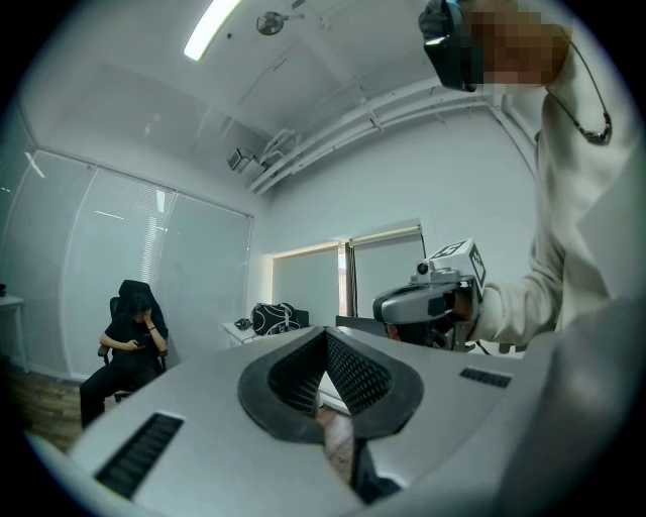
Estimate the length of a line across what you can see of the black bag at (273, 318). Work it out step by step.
Actual span ≈ 46.5 cm
Edge pixels: (251, 320), (296, 318)
Span in the image = √((296 − 251)² + (320 − 318)²) = 45 px
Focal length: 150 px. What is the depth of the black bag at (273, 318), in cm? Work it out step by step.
Distance from the camera = focal length × actual span ÷ span in the image = 150 × 46.5 ÷ 45 = 155.0 cm
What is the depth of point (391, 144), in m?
1.333
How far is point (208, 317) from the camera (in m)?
1.551
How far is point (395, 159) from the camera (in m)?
1.282
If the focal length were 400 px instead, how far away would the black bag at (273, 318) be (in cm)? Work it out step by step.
Distance from the camera = focal length × actual span ÷ span in the image = 400 × 46.5 ÷ 45 = 413.3 cm
